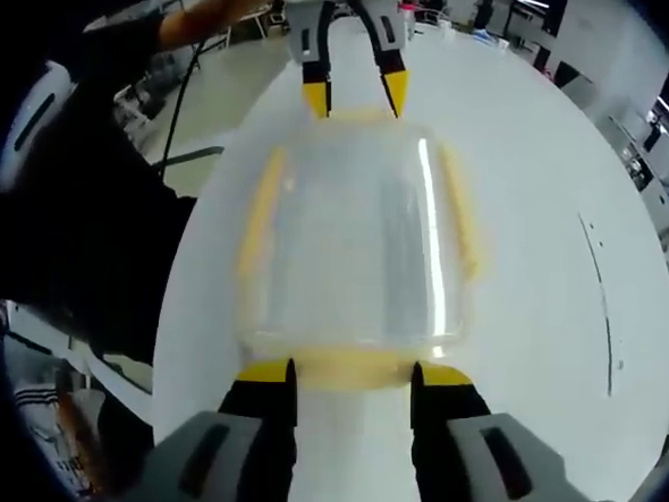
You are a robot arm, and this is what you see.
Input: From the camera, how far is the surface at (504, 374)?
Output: It's about 156 millimetres away.
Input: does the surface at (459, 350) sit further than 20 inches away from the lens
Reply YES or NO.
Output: NO
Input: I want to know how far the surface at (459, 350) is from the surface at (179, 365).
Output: Somewhere around 267 millimetres.
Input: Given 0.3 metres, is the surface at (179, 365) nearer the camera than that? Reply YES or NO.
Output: YES
